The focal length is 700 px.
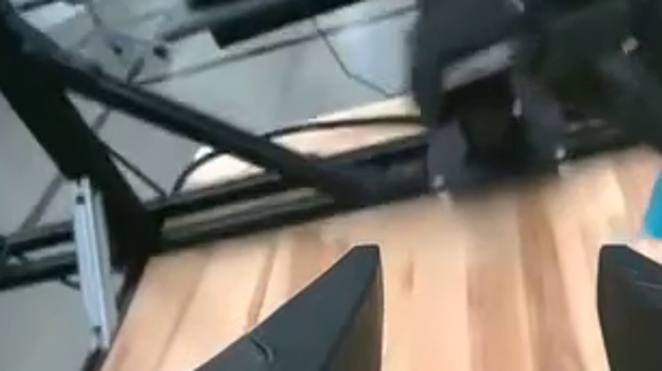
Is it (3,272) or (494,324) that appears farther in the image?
(3,272)

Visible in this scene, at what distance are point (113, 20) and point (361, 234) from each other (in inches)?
126.98

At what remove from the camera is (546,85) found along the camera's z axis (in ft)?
0.98

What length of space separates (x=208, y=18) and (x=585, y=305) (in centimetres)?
71.2

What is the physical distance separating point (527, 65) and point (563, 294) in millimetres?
249

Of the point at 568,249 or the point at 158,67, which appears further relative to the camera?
the point at 158,67

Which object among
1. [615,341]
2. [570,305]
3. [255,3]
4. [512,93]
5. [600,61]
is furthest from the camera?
[255,3]

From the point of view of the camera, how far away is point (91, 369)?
0.63 meters

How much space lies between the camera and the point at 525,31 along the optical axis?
11.54 inches

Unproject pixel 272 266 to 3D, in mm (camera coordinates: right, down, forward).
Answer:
(-49, 71, 639)

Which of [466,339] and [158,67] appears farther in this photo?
[158,67]

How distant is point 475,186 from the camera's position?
1.995 ft

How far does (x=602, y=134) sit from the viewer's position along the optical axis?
577 millimetres

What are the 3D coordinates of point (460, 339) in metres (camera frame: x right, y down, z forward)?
(0.093, 0.110, 0.497)

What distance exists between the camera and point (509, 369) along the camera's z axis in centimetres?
46.2

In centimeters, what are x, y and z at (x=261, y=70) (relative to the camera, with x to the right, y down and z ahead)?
(-28.1, -48.8, 298.3)

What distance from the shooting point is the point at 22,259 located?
784 millimetres

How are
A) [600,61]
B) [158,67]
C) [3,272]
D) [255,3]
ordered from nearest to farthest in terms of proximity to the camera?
[600,61], [3,272], [255,3], [158,67]

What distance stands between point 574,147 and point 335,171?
0.701 feet

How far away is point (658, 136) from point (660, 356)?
0.22 metres

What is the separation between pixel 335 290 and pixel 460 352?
1.387 ft

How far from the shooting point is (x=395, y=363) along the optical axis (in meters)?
0.50

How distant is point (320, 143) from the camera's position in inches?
29.64
